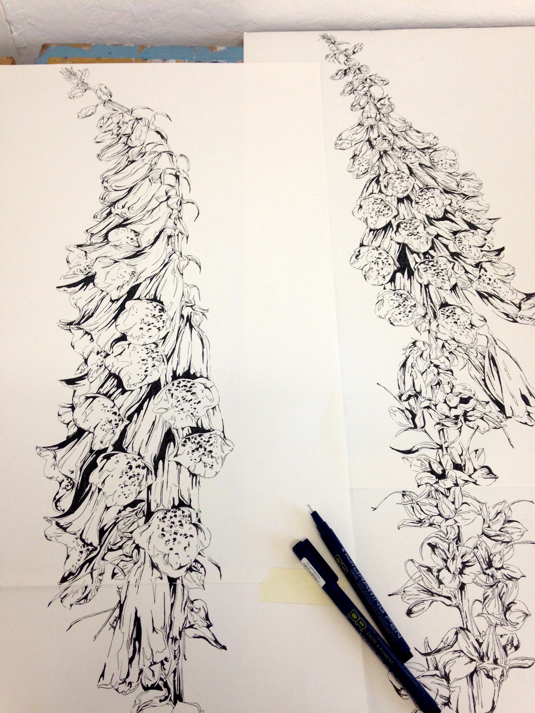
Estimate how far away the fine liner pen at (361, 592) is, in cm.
46.9
